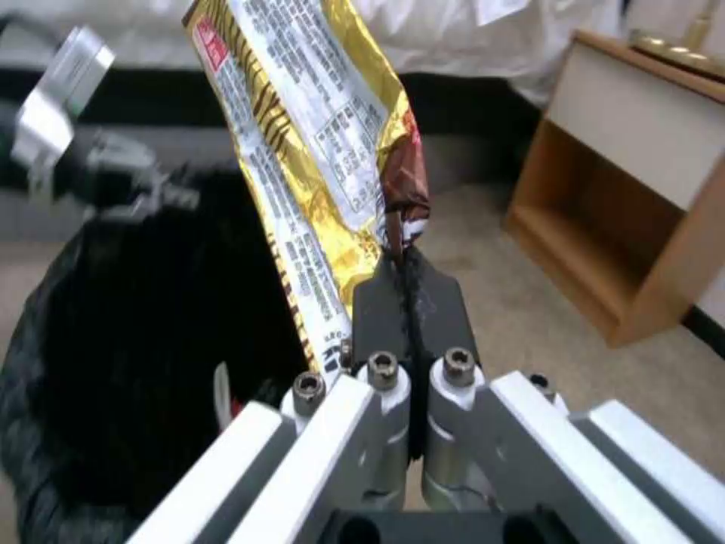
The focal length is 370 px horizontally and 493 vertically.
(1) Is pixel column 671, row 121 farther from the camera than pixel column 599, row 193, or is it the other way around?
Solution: Pixel column 599, row 193
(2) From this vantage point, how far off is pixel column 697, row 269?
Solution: 849 millimetres
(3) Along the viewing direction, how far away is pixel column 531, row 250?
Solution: 1044 millimetres
